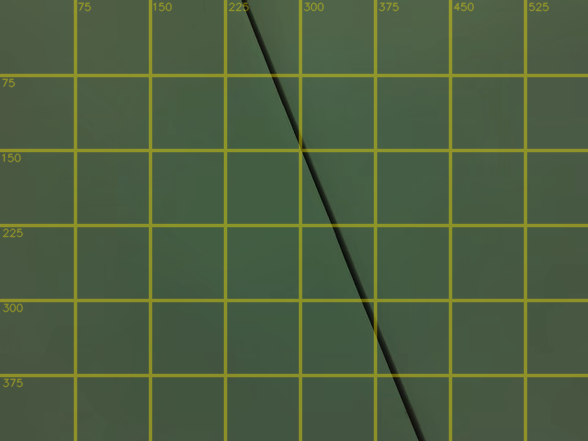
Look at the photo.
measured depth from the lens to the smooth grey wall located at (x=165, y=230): 30 cm
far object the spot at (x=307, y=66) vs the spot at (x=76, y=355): the spot at (x=307, y=66)
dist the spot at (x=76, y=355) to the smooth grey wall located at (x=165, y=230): 7 cm
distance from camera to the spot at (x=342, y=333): 30 cm
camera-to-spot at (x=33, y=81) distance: 31 cm
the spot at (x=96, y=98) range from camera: 31 cm
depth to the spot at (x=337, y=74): 33 cm
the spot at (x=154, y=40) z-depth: 33 cm
